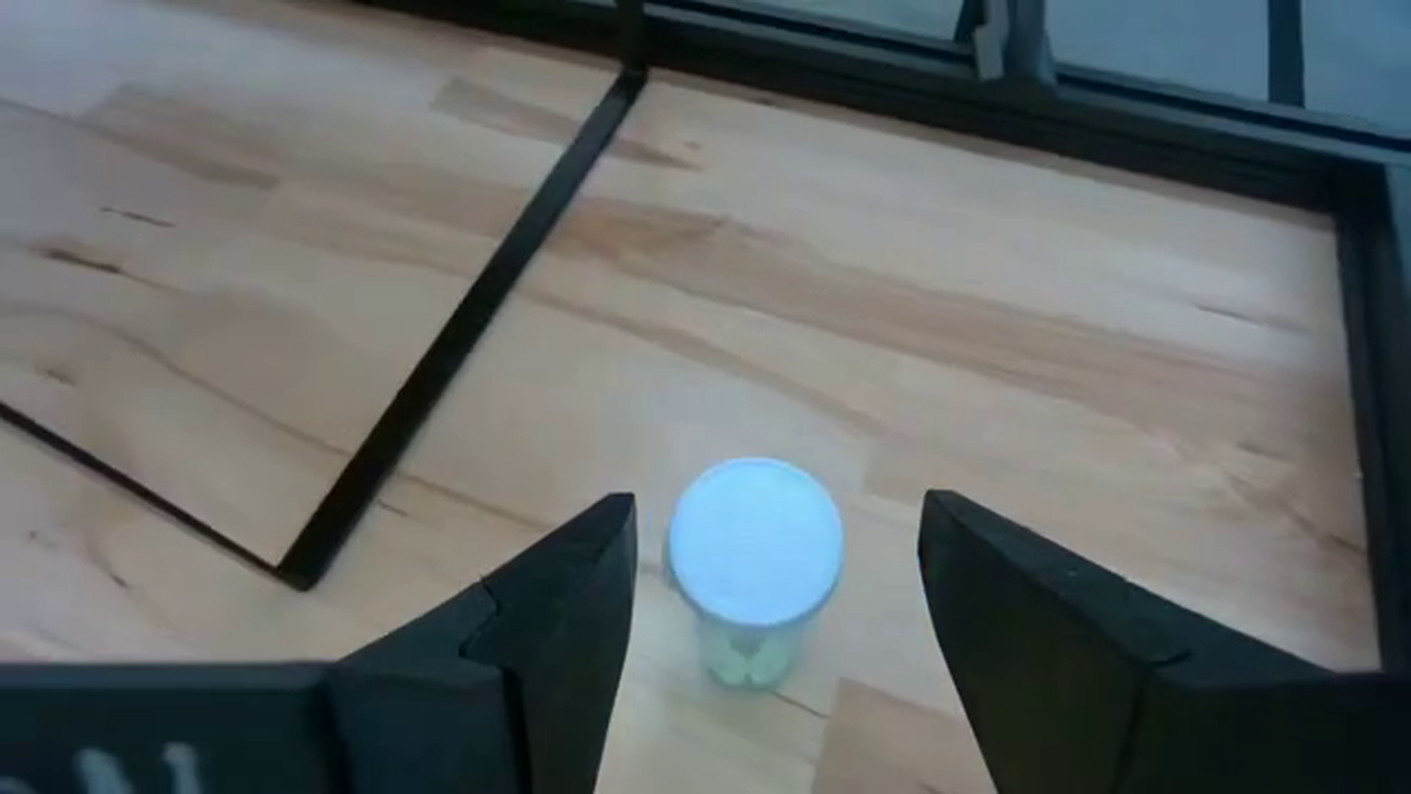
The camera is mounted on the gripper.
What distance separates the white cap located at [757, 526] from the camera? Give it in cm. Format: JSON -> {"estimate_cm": 11.5}
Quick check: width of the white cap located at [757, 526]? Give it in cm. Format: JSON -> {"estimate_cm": 2.8}
